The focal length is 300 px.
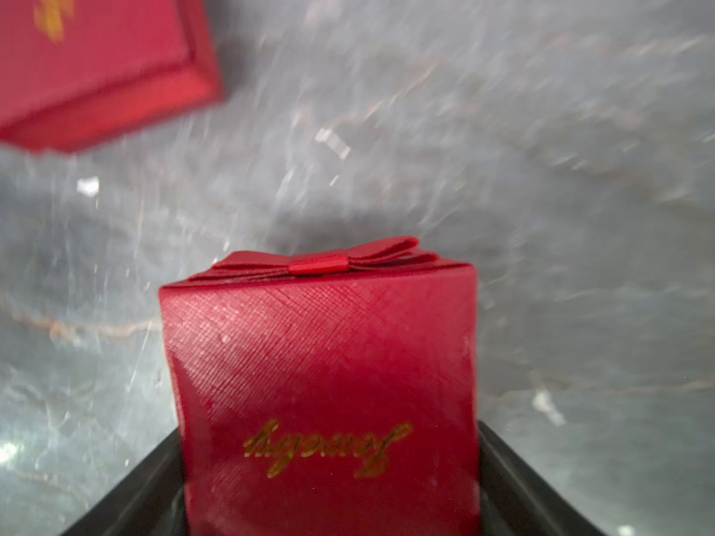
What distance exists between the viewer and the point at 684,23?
4.88 inches

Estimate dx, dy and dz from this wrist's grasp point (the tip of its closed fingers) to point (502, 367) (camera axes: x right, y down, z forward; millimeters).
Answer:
(67, -12, 34)

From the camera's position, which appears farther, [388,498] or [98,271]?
[98,271]

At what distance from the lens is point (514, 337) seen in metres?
0.129

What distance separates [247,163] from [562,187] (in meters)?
0.130

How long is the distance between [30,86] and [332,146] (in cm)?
10.7

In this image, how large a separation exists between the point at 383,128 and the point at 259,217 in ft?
0.209

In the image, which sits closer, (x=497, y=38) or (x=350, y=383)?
(x=350, y=383)

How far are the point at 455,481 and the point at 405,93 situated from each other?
0.127m

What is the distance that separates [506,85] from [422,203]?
0.054m

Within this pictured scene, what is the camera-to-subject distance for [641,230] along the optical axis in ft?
0.416

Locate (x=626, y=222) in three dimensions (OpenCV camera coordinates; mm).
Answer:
(104, -17, 127)

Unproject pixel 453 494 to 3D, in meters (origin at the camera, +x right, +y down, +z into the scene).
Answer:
(0.024, 0.053, 0.078)

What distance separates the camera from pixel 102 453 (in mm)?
133

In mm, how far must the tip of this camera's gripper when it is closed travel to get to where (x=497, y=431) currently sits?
76

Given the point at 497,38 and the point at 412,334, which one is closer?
the point at 412,334

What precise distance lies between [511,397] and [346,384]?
0.291ft

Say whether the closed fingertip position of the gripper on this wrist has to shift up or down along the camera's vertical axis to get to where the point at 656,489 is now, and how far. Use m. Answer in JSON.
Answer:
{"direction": "down", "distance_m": 0.031}

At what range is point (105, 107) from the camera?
0.102m

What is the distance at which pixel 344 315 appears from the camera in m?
0.074

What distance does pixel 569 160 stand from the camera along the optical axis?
4.97 inches

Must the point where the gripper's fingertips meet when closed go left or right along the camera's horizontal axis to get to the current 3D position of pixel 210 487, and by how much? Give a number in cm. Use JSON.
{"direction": "left", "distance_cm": 2.9}

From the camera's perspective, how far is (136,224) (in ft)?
0.425

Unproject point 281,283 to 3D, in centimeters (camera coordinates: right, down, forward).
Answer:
(-1.9, 0.4, 7.3)

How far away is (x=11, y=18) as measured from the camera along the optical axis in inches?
3.60
